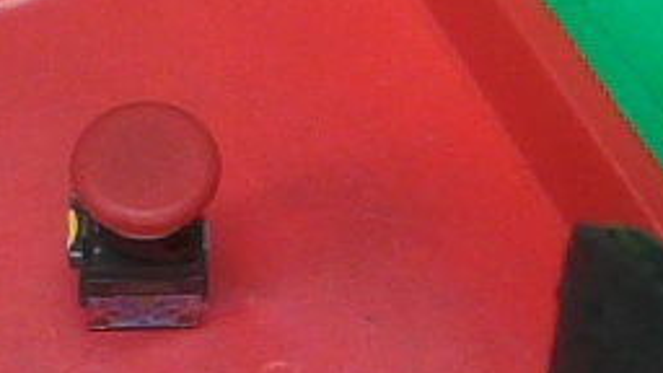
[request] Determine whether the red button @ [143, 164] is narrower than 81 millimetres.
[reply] yes
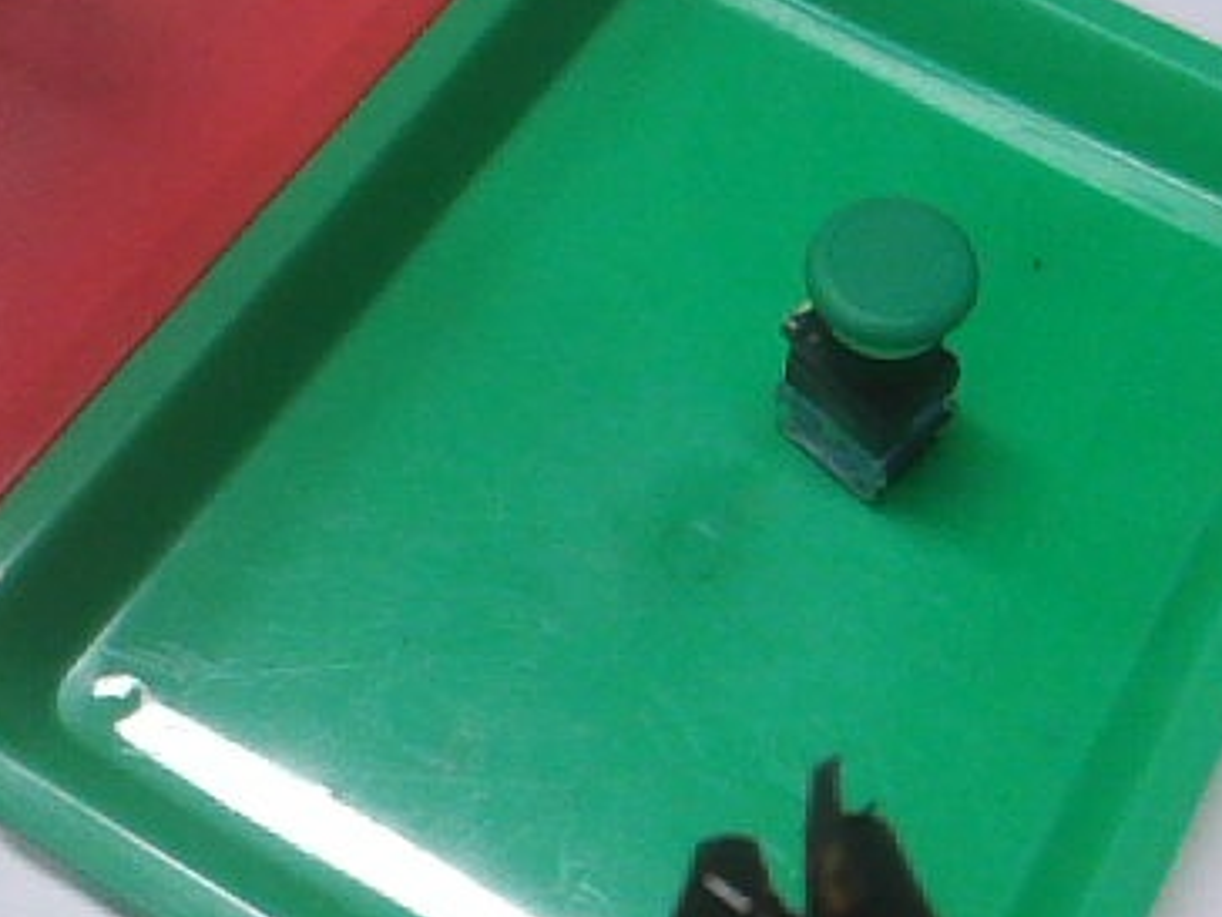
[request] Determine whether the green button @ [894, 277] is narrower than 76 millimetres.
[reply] yes
